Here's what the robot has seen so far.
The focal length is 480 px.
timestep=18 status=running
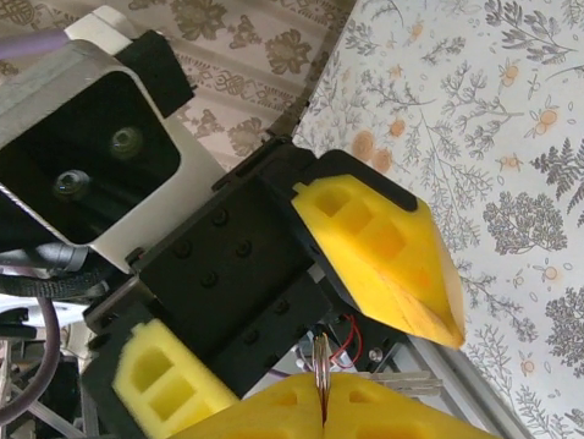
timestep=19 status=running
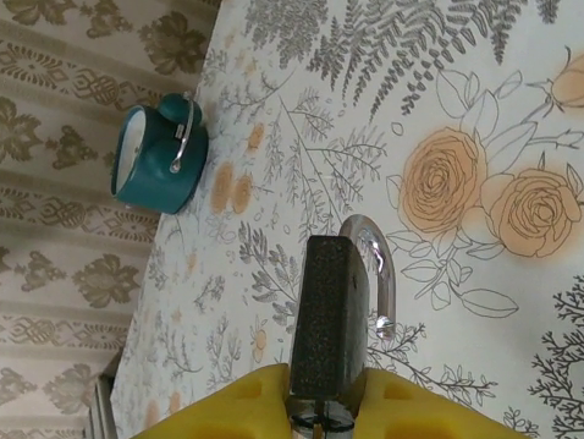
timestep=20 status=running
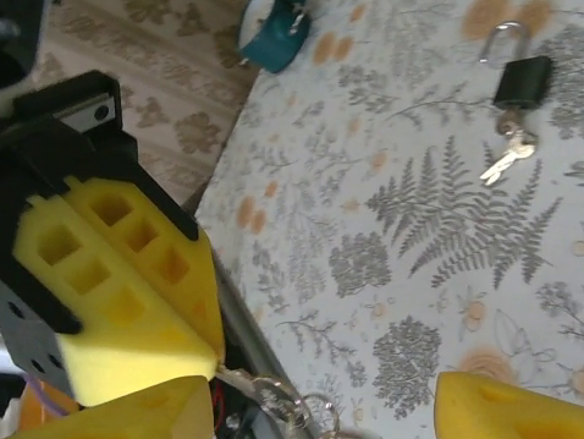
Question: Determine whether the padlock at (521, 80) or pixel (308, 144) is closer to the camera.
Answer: The padlock at (521, 80)

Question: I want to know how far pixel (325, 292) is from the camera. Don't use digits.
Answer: Sixteen inches

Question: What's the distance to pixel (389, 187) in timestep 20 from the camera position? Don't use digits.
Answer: Fourteen inches

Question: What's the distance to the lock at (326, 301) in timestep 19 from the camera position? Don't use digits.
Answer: Three inches

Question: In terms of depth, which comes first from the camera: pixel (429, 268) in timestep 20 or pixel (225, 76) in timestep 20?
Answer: Pixel (429, 268) in timestep 20

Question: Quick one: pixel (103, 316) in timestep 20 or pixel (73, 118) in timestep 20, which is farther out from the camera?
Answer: Pixel (73, 118) in timestep 20

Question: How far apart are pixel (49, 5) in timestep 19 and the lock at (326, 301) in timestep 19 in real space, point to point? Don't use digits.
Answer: Twenty inches

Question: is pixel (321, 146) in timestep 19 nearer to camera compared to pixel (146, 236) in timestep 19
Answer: Yes

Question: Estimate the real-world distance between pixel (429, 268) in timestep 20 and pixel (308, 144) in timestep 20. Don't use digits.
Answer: Nine inches

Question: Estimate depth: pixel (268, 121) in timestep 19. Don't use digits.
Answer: Twelve inches

